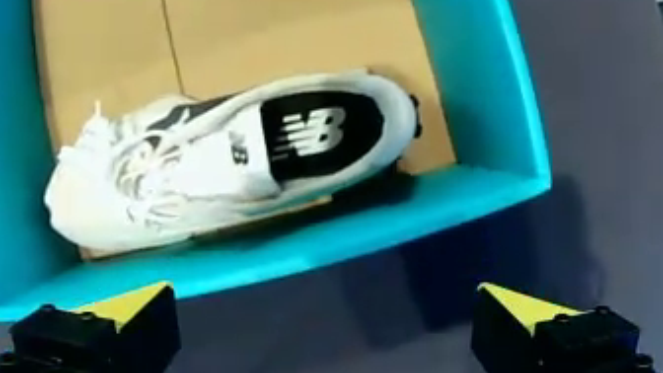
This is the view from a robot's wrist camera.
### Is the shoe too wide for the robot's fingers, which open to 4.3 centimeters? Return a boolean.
True

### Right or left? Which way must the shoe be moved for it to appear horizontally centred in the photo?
right

